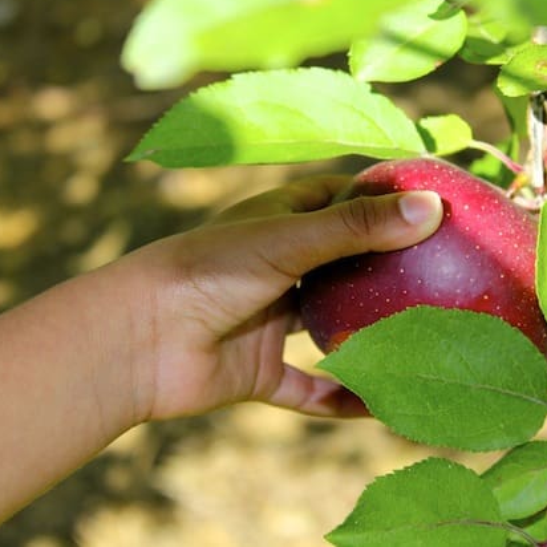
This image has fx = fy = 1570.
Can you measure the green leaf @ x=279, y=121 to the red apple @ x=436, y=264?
6.1 cm

